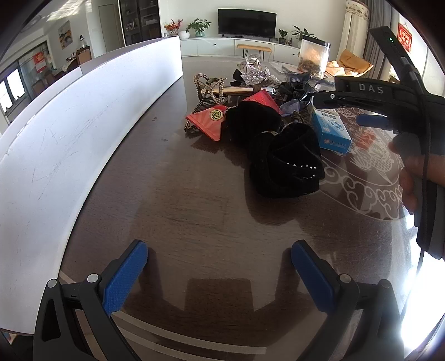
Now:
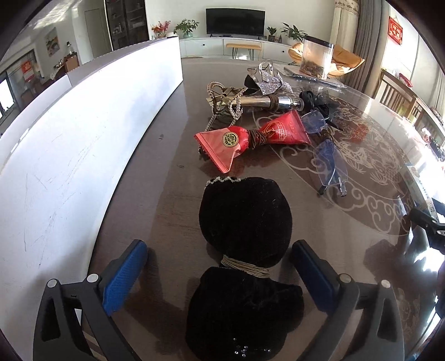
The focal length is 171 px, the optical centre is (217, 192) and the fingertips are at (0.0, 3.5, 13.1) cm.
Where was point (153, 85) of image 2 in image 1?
[151, 77]
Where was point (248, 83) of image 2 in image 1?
[237, 76]
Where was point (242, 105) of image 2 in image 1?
[227, 94]
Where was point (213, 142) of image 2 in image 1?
[202, 119]
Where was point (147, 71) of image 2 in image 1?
[146, 65]
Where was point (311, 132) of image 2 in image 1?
[284, 115]
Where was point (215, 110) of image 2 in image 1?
[200, 97]
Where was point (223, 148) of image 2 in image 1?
[211, 122]
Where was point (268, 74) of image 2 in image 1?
[255, 68]
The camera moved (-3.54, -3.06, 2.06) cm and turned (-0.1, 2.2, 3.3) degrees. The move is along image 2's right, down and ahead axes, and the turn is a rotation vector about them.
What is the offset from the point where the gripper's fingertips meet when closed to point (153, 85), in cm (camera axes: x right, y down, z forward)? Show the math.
Match in image 1: (151, 77)
Lens distortion: too large to triangulate
Estimated depth: about 18.5 cm
Right of the camera: about -8.6 cm
Down from the camera: about -14.4 cm
Offset = (right, down, depth) - fingertips = (-8.6, -14.4, 18.5) - (0.0, 3.5, 13.1) = (-8.6, -17.9, 5.4) cm
Would closing now pinch that exact spot? no
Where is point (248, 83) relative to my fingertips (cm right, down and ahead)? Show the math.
Match in image 1: (237, 76)
Lens distortion: too large to triangulate
Estimated depth: about 21.6 cm
Right of the camera: about 4.6 cm
Down from the camera: about -16.4 cm
Offset = (right, down, depth) - fingertips = (4.6, -16.4, 21.6) - (0.0, 3.5, 13.1) = (4.6, -19.9, 8.5) cm
Would closing now pinch that exact spot? no
